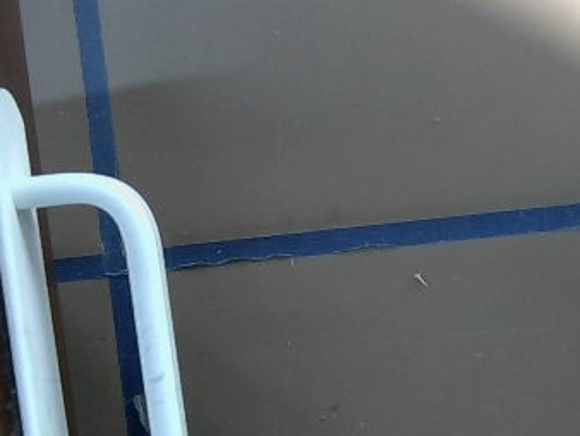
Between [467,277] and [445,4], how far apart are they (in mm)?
110

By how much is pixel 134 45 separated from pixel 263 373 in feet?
0.47

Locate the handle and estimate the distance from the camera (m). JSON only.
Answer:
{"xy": [158, 369], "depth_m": 0.187}

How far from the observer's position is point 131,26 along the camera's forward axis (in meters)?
0.33

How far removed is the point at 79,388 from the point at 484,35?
220 millimetres

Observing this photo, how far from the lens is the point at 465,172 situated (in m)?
0.32

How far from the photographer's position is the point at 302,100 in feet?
1.06

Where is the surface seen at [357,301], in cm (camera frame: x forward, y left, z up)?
(32.5, -2.8, -3.4)

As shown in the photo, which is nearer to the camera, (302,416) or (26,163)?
(26,163)

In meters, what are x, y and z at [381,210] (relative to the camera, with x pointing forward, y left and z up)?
(0.323, -0.037, 0.003)

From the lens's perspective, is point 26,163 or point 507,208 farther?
point 507,208

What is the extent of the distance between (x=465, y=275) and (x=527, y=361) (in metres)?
0.04

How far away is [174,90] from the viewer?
326 mm

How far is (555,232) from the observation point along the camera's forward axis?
319mm

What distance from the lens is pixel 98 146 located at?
32.9 cm

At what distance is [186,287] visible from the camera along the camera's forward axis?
1.079 ft

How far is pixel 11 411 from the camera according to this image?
0.17 meters
